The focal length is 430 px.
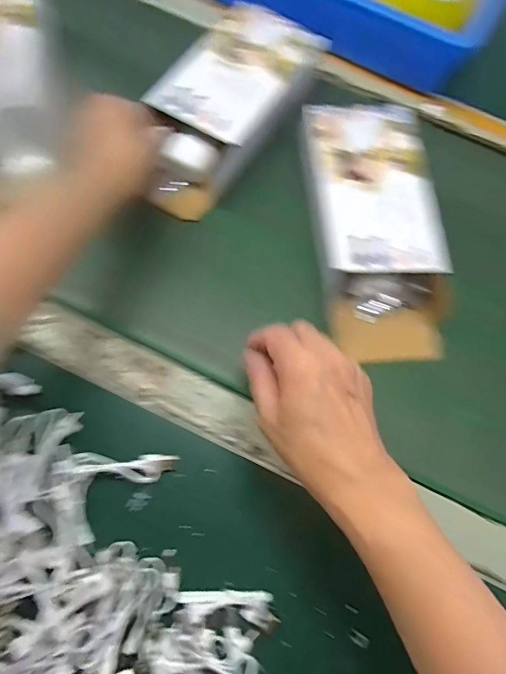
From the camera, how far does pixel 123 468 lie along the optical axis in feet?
1.042

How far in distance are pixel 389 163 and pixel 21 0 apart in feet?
1.364

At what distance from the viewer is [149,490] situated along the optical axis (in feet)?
1.069

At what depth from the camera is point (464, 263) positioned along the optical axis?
644mm

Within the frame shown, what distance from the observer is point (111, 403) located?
354 millimetres

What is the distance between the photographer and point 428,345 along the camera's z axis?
0.393 meters

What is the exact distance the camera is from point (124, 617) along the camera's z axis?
282 millimetres

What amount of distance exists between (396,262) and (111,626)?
34.7 centimetres

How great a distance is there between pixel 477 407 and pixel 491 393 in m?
0.028

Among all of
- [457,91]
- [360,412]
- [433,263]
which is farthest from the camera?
[457,91]

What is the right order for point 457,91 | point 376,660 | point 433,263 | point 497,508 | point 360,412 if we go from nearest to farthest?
point 360,412 → point 376,660 → point 433,263 → point 497,508 → point 457,91

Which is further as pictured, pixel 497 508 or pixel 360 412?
pixel 497 508

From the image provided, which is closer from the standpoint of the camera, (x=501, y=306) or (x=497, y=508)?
(x=497, y=508)

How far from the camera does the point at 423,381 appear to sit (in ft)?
2.161

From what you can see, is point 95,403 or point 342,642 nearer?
point 342,642

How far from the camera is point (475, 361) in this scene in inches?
24.62

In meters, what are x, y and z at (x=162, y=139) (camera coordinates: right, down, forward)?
(-0.090, -0.195, 0.421)

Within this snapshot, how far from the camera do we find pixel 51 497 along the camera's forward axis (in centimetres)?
30.4

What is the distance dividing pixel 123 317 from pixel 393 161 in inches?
13.66

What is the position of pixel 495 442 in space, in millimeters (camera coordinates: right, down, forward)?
(331, 143, 581)

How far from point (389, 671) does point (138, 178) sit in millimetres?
423

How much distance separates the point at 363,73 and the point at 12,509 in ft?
1.821

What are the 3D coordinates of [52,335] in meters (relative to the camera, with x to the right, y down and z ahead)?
(-0.174, -0.002, 0.369)
